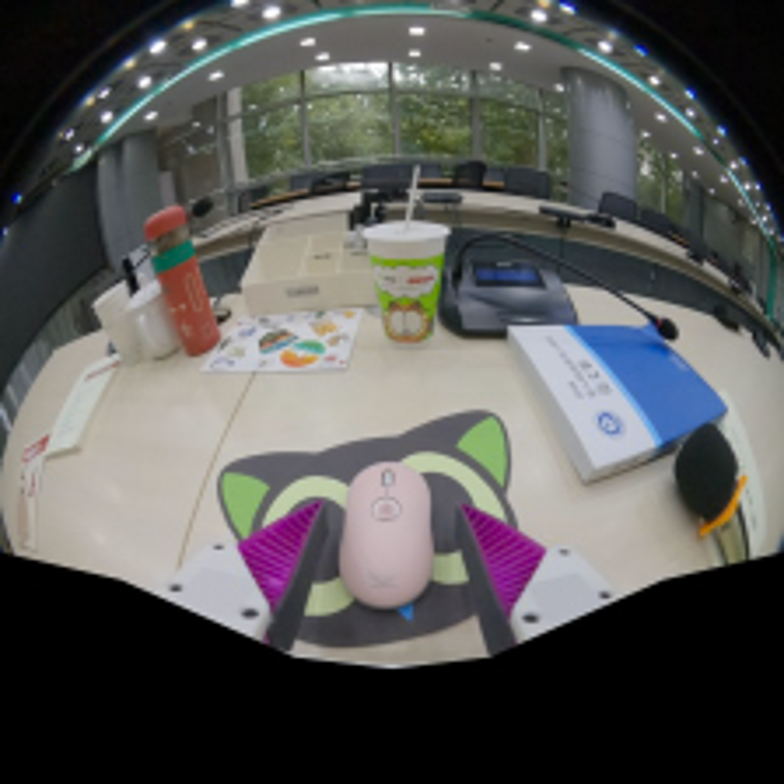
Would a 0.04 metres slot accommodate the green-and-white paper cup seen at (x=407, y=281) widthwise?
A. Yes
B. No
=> B.
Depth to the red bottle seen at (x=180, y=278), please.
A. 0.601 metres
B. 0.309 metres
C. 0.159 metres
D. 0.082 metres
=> B.
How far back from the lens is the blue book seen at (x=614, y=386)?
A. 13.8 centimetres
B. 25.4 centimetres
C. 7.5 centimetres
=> B.
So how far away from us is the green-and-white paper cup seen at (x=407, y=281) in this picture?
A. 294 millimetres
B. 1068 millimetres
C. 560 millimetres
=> A.
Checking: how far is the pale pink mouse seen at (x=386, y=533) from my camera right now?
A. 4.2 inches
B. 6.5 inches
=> B.
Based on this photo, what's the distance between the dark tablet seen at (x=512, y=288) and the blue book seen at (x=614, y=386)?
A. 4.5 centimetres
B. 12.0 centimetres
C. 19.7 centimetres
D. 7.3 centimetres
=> C.
